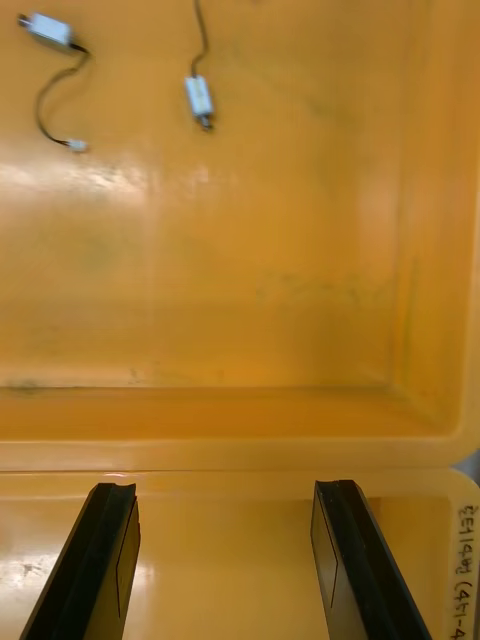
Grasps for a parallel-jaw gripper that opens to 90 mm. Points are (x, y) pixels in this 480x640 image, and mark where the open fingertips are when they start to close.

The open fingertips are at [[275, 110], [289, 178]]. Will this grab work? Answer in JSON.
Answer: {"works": false, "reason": "misses"}

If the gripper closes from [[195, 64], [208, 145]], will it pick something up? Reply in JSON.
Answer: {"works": true}

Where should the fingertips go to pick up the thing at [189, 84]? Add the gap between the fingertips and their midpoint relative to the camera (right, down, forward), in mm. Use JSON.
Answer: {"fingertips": [[172, 111], [228, 98]], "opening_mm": 33, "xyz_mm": [-17, -117, 223]}

